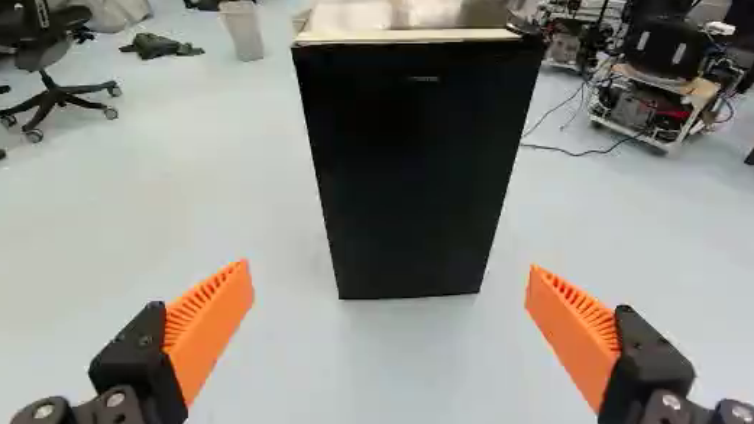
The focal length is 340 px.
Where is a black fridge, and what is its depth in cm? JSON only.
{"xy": [416, 167], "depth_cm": 77.1}
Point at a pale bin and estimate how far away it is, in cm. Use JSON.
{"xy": [240, 31], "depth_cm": 259.8}
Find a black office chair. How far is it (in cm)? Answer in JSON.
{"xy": [45, 52], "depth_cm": 171.4}
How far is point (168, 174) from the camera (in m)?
1.61
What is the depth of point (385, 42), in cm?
61.1
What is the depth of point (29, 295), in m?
1.10
